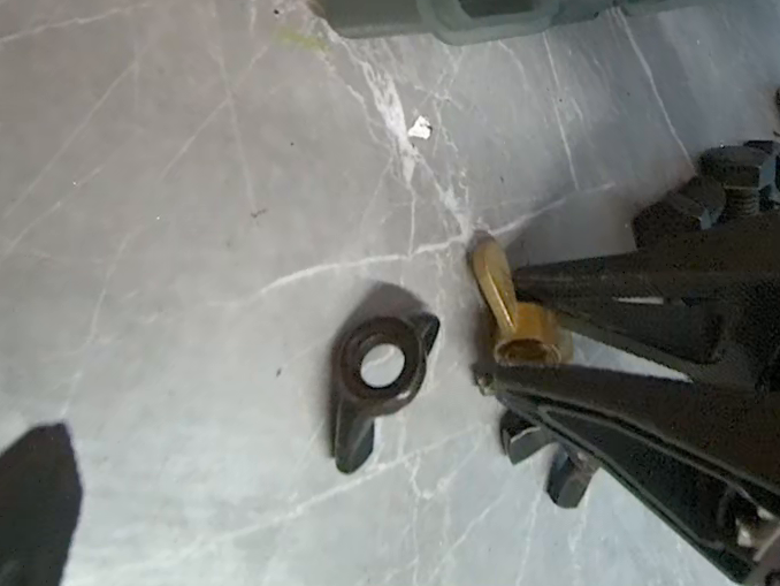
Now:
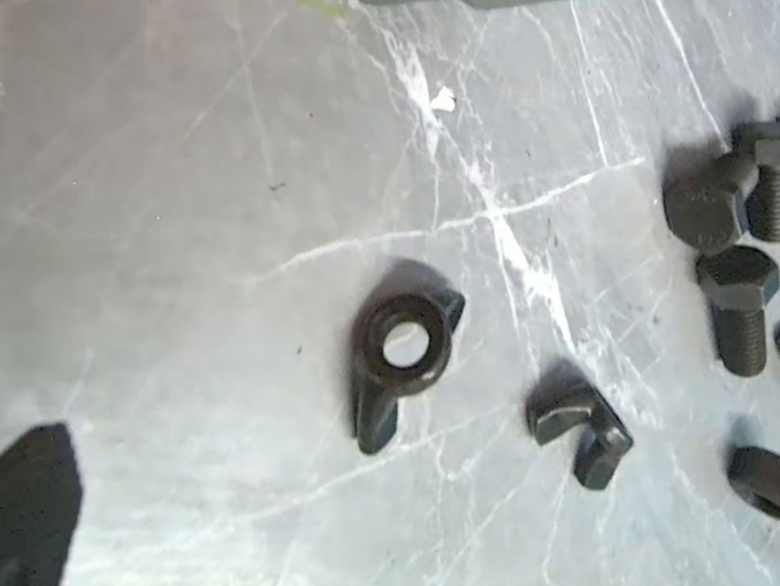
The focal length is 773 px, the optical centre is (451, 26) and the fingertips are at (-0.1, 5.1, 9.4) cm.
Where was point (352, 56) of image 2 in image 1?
[331, 88]
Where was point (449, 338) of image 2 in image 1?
[424, 360]
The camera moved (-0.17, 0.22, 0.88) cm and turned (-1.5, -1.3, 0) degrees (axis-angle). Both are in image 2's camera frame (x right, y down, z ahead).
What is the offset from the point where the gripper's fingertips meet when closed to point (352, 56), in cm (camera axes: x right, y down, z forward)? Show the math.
Match in image 1: (331, 88)
Lens distortion: small, but non-square pixels can throw off triangulation
Depth by eye ≈ 18.3 cm
Right of the camera = (x - centre x) * depth / focal length = (352 - 451) * 18.3 / 773 = -2.3 cm
Down from the camera = (y - centre y) * depth / focal length = (56 - 26) * 18.3 / 773 = 0.7 cm
From the fingertips = (right, down, depth) - fingertips = (-2.3, 0.7, 18.3) - (-0.1, 5.1, 9.4) = (-2.2, -4.4, 8.9) cm
Would the fingertips close on that exact spot? no
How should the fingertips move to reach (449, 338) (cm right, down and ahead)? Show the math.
Match in image 1: (424, 360)
Lens distortion: small
Corrected for the turn = (424, 360) rotated by (1.5, 1.3, 0) degrees = (442, 336)
Parallax in x = 442 - 449 = -7 px, too small to triangulate
Depth by eye ≈ 17.4 cm
Right of the camera ≈ 0.0 cm
Down from the camera ≈ 6.6 cm
From the fingertips = (right, down, depth) - fingertips = (0.0, 6.6, 17.4) - (-0.1, 5.1, 9.4) = (0.1, 1.5, 8.0) cm
Would the fingertips close on that exact spot? no
